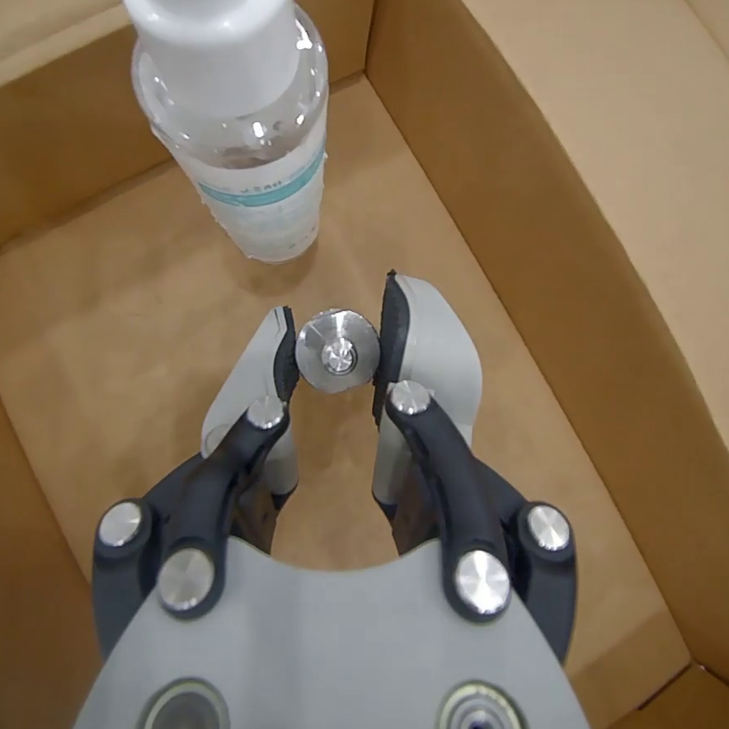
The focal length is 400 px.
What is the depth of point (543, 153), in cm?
11.9
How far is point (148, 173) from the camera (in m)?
0.172
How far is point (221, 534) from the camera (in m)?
0.064
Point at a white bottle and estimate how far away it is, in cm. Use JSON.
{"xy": [228, 66], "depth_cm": 6.5}
